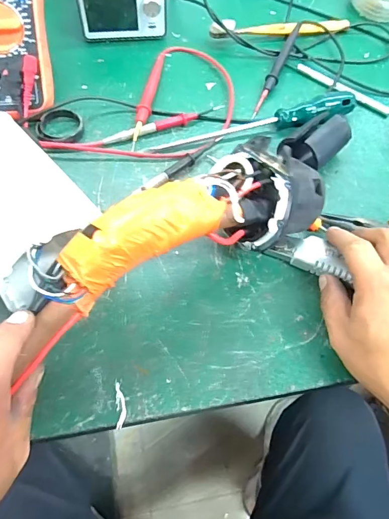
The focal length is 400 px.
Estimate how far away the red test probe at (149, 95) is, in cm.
42.0
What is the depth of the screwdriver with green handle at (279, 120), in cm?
40.0
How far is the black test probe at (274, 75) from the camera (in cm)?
45.2
